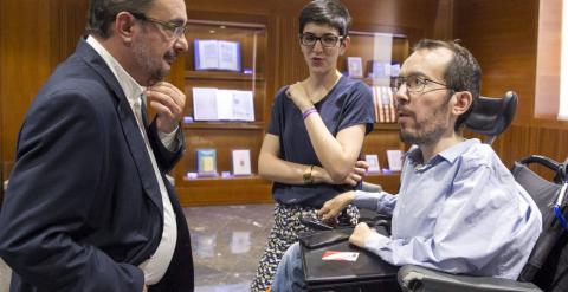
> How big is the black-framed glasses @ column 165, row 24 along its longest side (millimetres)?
115 mm.
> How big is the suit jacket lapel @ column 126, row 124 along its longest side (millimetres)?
365 mm.
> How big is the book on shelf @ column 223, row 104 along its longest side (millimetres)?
371 mm.
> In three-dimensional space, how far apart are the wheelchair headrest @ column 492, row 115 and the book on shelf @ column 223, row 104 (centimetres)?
270.6 cm.
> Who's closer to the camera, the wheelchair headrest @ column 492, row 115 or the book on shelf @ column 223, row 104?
The wheelchair headrest.
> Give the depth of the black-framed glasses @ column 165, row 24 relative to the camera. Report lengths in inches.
59.2 in.
